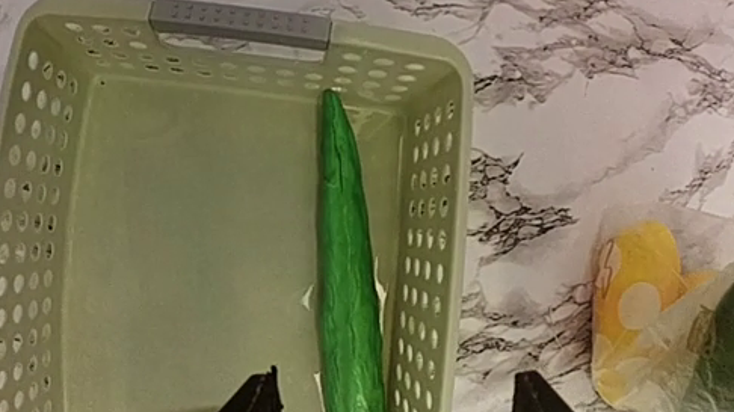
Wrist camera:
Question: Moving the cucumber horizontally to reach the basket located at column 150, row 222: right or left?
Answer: left

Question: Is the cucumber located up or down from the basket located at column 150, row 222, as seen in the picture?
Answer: down

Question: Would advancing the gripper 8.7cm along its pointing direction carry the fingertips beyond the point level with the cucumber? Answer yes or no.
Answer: no

